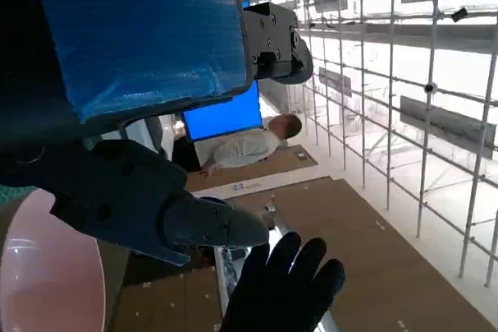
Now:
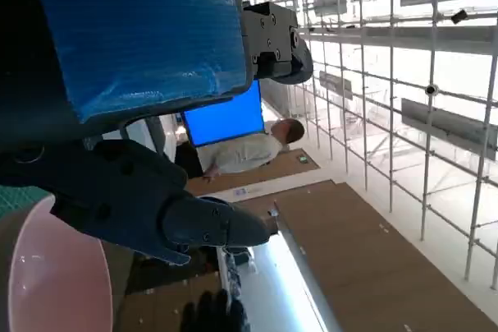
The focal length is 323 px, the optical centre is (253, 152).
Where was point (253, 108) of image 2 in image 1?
[251, 103]
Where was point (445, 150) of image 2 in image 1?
[442, 149]
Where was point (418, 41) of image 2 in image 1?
[417, 39]
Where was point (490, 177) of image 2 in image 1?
[486, 175]
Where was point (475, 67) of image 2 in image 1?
[474, 66]
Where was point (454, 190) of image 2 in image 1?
[451, 188]
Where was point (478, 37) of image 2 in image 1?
[478, 36]
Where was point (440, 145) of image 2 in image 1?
[437, 144]
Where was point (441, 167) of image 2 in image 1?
[439, 165]
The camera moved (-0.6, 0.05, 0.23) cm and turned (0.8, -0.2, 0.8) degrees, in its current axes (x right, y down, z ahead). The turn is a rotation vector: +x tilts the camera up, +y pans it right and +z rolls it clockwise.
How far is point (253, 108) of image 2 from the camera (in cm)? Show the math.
Match in image 1: (251, 103)
Lens distortion: small
Corrected for the turn = (251, 103) rotated by (-0.8, 0.2, -0.8) degrees = (251, 108)
Shift in x = 251 - 253 = -2 px, too small to triangulate
Depth by eye ≈ 141.6 cm
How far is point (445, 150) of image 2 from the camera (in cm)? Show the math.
Match in image 1: (442, 149)
Lens distortion: small
Corrected for the turn = (442, 149) rotated by (-0.8, 0.2, -0.8) degrees = (443, 151)
Shift in x = 443 - 445 = -2 px, too small to triangulate
Depth by eye ≈ 302.9 cm
